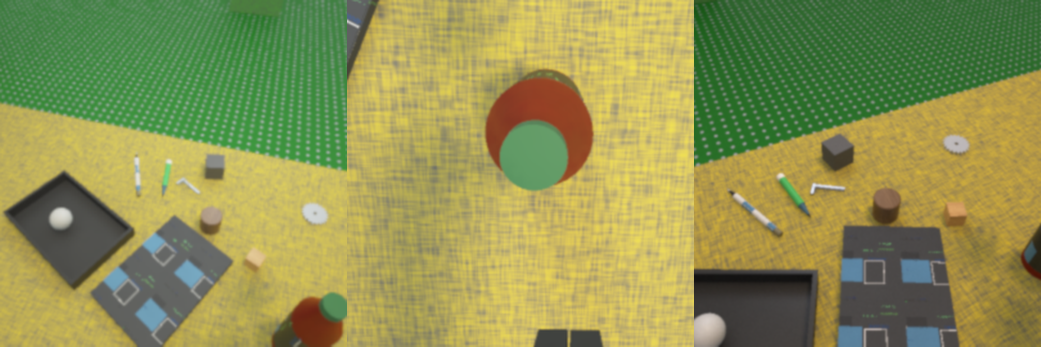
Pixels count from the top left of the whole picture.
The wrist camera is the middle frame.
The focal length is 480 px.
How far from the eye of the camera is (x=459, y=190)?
0.42 m

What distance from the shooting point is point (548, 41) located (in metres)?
0.38

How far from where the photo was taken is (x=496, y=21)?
1.260ft

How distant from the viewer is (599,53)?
38.3 centimetres

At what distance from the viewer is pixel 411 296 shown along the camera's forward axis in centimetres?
45.2

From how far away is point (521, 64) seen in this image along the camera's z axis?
391 millimetres

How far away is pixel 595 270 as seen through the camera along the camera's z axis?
43.1cm

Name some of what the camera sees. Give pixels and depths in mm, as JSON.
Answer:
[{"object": "bottle", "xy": [537, 141], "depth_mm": 210}]

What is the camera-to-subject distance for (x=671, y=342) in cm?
44.4
